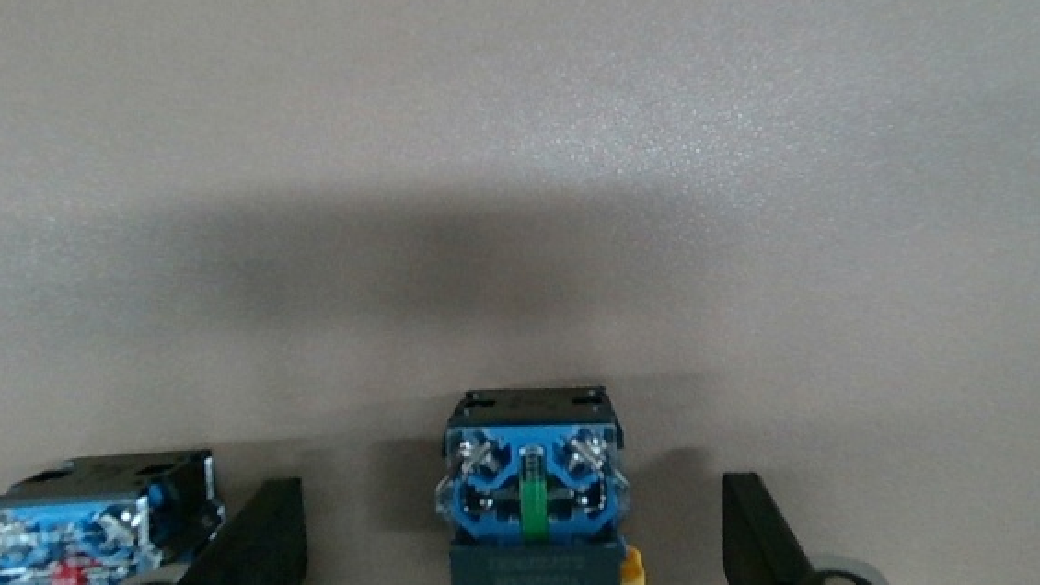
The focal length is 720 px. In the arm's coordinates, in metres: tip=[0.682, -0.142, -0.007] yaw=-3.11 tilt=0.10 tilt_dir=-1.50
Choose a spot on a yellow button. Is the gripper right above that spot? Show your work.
Yellow button: pixel (632, 576)
Spot straight below the gripper: (513, 488)
Gap right in the image ≈ 0.026 m
Gap up in the image ≈ -0.013 m
Image right, in the arm's axes = (cos(yaw), sin(yaw)) = (cos(-3.11), sin(-3.11)) = (-1.000, -0.032)
Image up, in the arm's axes = (-sin(yaw), cos(yaw)) = (0.032, -1.000)
Move = gap right * image right + gap up * image up = 0.026 * (-1.000, -0.032) + (-0.013) * (0.032, -1.000) = (-0.026, 0.012) m
Target = tip + move = (0.682, -0.142) + (-0.026, 0.012) = (0.656, -0.130) m
Length of the move = sqrt((-0.026)^2 + 0.012^2) = 0.029 m
Lined up (within 0.02 m)? 0.029 >= 0.02, so no
